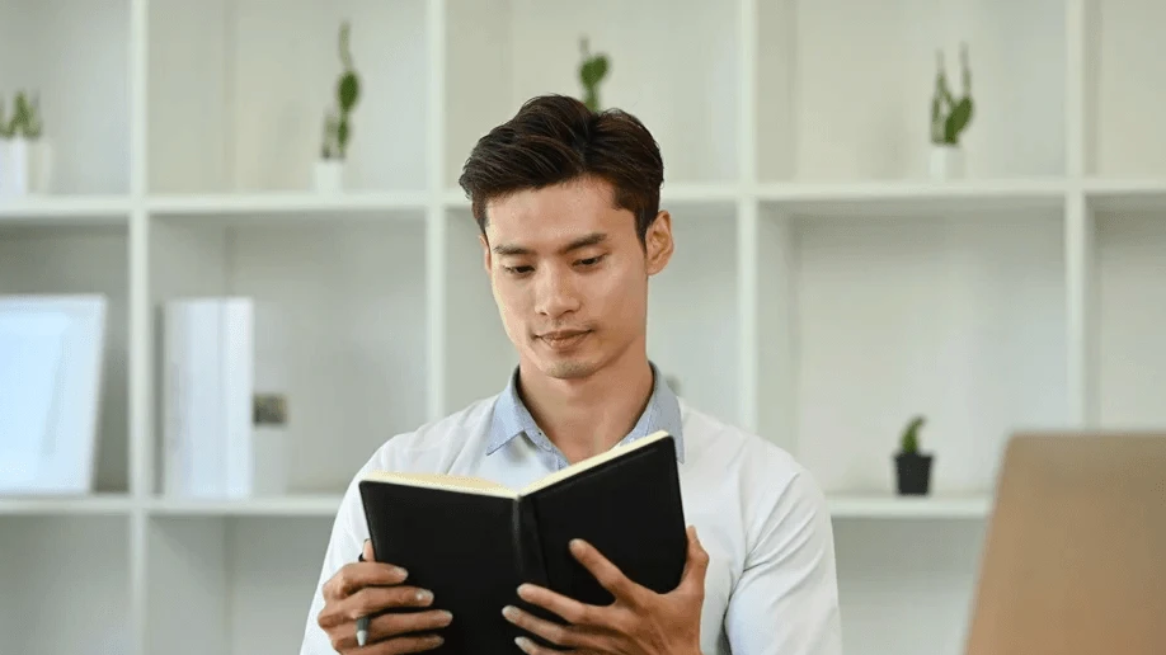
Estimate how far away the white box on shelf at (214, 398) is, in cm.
569.0
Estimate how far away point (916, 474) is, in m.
5.486
